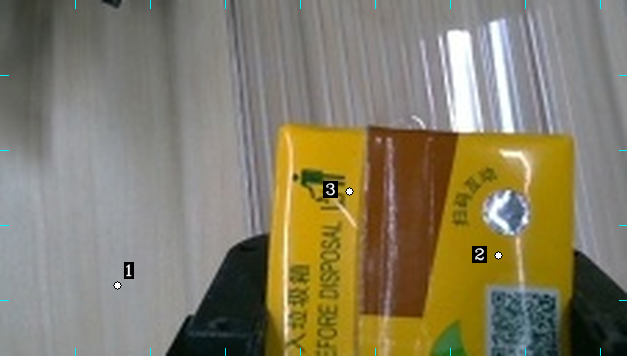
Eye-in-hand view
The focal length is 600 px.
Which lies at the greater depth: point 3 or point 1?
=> Point 1
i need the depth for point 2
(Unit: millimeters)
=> 77 millimetres
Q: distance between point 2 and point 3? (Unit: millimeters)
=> 21 millimetres
